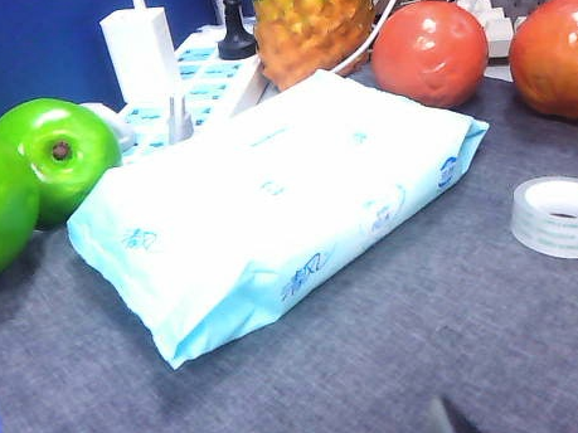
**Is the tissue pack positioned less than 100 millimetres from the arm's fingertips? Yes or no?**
No

